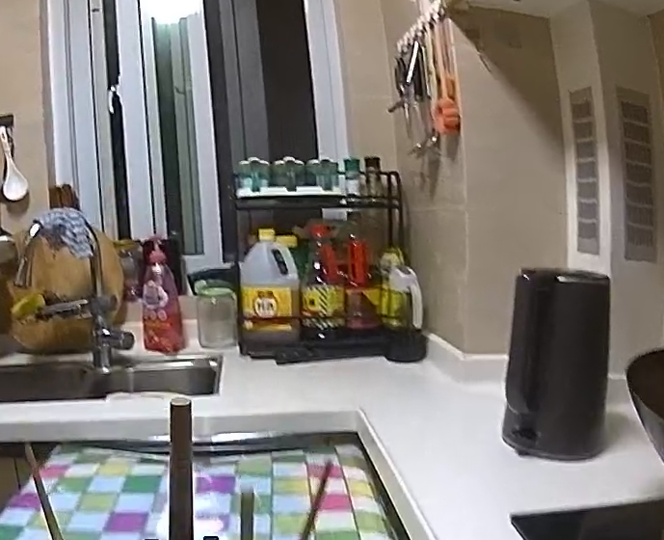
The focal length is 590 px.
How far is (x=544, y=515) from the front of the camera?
0.57 m

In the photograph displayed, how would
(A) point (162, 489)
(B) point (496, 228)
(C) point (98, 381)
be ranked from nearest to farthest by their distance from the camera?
(A) point (162, 489)
(B) point (496, 228)
(C) point (98, 381)

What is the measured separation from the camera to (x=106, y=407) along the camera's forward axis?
0.94 m

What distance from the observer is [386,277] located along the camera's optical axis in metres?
1.34

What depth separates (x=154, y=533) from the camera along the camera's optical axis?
0.61 metres

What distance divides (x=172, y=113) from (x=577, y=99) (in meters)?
1.03

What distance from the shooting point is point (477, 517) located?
1.893 ft

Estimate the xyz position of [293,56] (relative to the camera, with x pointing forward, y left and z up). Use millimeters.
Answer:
(1558, 75, 588)

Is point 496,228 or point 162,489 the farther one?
point 496,228

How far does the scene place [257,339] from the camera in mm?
1319

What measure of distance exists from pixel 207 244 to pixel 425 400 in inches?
31.41

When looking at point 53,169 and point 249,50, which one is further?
point 249,50

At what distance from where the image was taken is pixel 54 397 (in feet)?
3.58

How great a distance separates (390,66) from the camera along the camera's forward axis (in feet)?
4.96

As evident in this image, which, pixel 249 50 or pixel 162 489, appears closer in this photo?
pixel 162 489

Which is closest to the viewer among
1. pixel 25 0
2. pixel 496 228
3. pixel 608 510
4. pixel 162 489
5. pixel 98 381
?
pixel 608 510

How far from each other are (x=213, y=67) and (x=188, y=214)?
41.7cm

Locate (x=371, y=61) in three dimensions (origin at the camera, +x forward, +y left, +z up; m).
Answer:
(1.514, -0.128, 0.556)

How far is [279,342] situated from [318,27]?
87.0 cm

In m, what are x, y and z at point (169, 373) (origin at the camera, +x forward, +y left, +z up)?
(1.297, 0.370, -0.233)

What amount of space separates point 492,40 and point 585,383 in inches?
25.74

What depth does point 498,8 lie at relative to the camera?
103.2 cm

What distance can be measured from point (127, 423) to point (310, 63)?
1.10 meters
